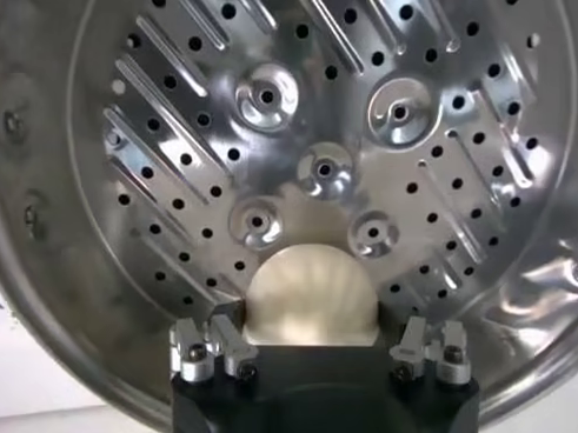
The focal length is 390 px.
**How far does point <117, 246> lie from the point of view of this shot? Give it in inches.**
9.0 in

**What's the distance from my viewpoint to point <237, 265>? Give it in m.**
0.251 m

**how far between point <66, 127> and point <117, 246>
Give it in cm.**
7.1 cm

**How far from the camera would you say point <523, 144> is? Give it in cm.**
21.3 cm

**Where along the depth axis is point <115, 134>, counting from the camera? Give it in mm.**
209 mm

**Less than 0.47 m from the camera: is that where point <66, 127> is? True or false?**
True

